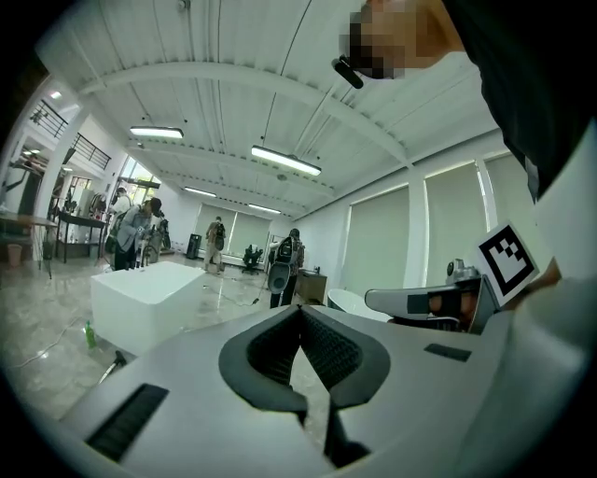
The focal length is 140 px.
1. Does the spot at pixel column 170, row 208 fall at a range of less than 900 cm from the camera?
Yes.
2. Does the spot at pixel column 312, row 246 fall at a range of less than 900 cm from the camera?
Yes.
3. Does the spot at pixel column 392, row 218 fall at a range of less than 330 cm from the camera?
Yes.
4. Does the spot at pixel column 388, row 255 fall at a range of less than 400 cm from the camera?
Yes.
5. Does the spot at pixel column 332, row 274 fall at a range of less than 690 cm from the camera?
Yes.
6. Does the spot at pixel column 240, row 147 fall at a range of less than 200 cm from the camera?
No.
